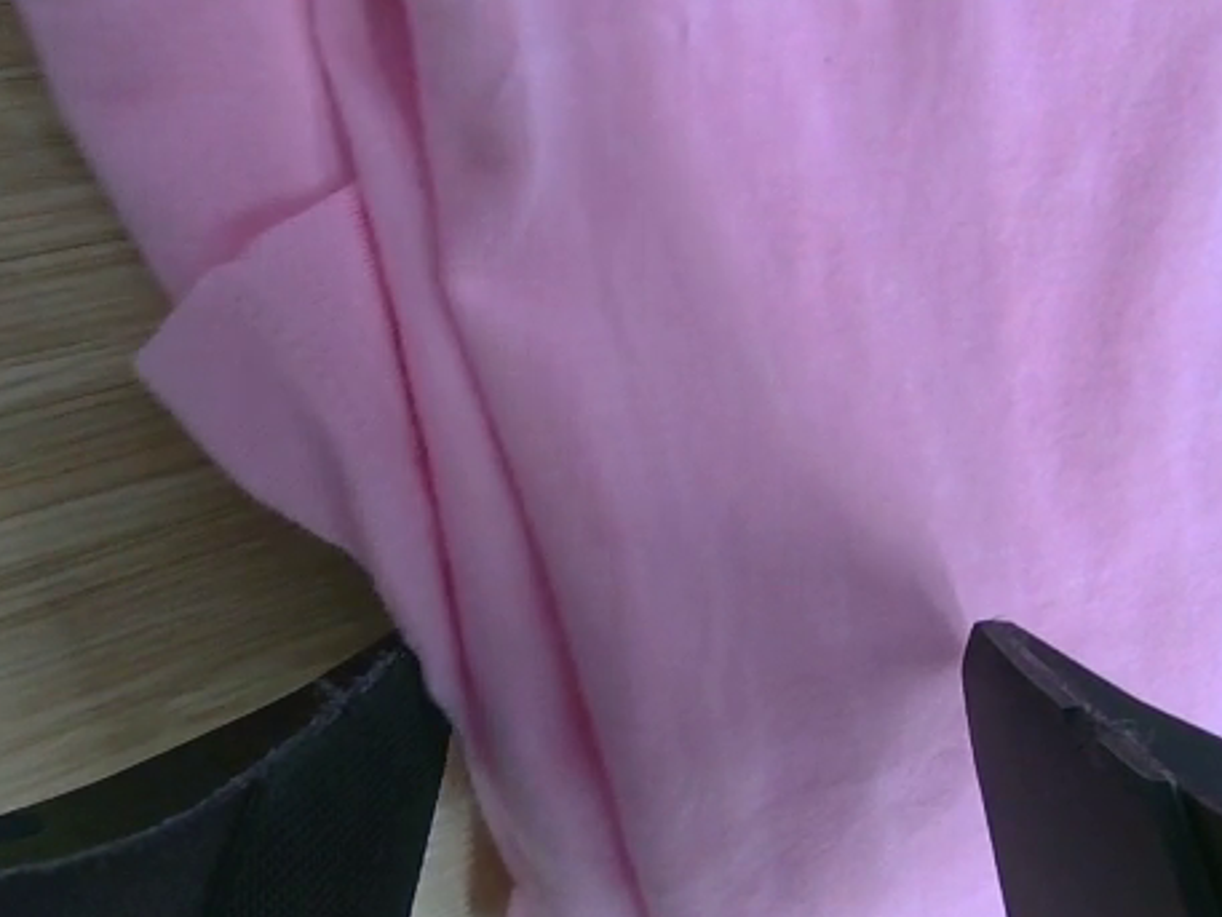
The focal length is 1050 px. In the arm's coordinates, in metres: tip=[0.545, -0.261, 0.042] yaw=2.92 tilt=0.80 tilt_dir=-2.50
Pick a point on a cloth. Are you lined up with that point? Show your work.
Cloth: pixel (899, 260)
Going straight down, the gripper lands at: (716, 634)
Gap right in the picture ≈ 0.025 m
Gap up in the picture ≈ 0.051 m
Picture right, in the arm's axes = (cos(yaw), sin(yaw)) = (cos(2.92), sin(2.92)) = (-0.976, 0.220)
Picture up, in the arm's axes = (-sin(yaw), cos(yaw)) = (-0.220, -0.976)
Move = gap right · picture right + gap up · picture up = 0.025 · (-0.976, 0.220) + 0.051 · (-0.220, -0.976) = (-0.036, -0.044) m
Target = tip + move = (0.545, -0.261) + (-0.036, -0.044) = (0.509, -0.305) m
Length of the move = √((-0.036)² + (-0.044)²) = 0.057 m
Lined up (within 0.02 m)? 0.057 ≥ 0.02, so no
